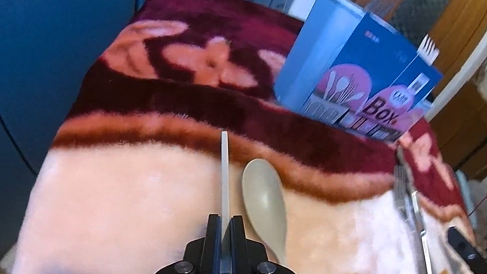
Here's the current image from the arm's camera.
the beige plastic spoon distance to camera (m): 0.146
the beige plastic spoon estimated length (m): 0.059
the pale blue divided utensil box depth estimate (m): 0.167
